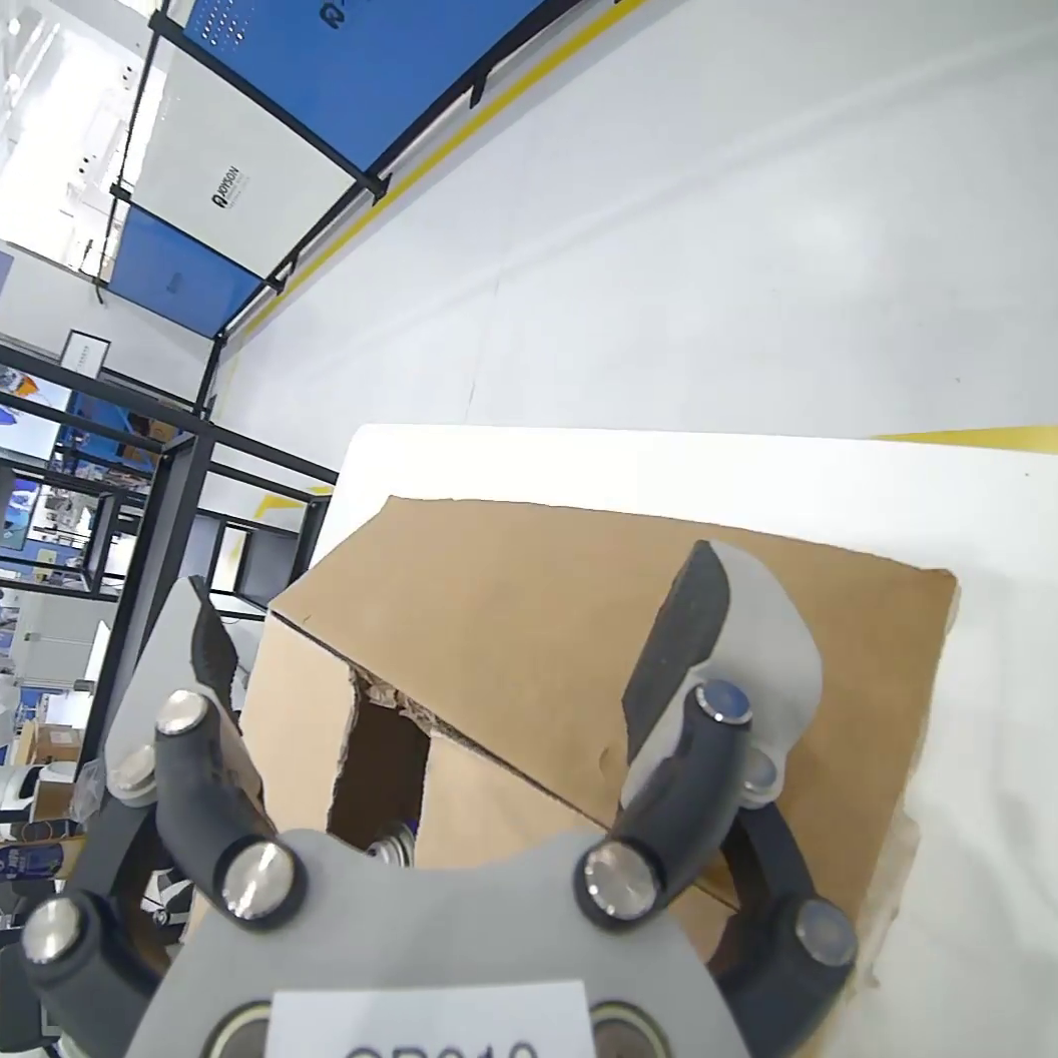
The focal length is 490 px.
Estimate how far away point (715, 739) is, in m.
0.070
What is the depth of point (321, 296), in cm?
277.8
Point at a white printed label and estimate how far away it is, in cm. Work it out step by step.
Position in the image: (505, 1019)
Opposite edges: (271, 1019), (589, 1019)
Size in the image = 589 - 271 = 318 px
Real size ≈ 3.5 cm
Distance from the camera = focal length * real size / size in the image = 490 * 3.5 / 318 = 5.4 cm
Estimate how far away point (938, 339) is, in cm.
68.5
